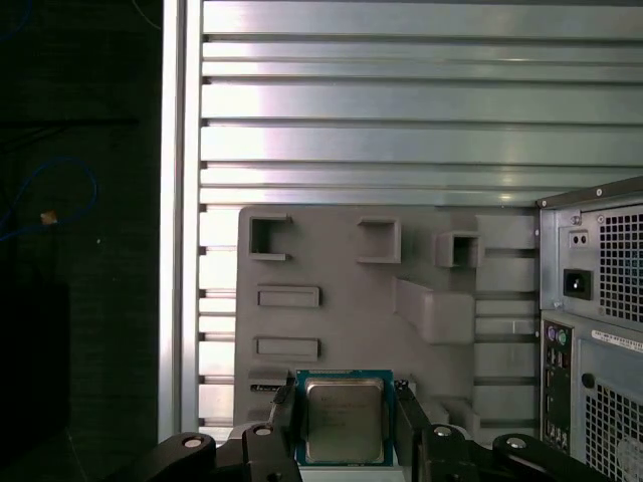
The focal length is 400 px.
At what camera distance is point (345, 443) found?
0.150 m

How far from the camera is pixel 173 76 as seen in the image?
1.208ft

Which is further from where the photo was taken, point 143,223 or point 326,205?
point 143,223

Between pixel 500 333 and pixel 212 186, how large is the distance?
0.302 metres

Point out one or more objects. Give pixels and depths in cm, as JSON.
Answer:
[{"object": "grey block", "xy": [343, 270], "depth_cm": 36.1}, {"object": "cpu", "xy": [345, 419], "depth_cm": 15.0}]

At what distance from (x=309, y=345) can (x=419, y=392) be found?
110mm

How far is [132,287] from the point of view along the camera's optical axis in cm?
120.4

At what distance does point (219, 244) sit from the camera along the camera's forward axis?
369mm

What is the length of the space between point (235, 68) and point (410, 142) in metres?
0.177

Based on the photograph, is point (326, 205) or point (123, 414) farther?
point (123, 414)

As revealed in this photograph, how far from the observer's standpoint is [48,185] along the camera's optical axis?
3.953 feet

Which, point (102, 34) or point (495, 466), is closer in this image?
point (495, 466)

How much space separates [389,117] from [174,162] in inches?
8.02

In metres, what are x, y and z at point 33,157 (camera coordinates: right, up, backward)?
(-0.883, 0.272, -1.204)

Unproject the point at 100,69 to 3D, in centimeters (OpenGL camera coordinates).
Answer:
(-67.9, 54.1, -120.8)

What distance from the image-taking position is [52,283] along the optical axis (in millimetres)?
1201

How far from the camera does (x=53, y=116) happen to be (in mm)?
1207

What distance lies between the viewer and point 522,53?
14.56 inches
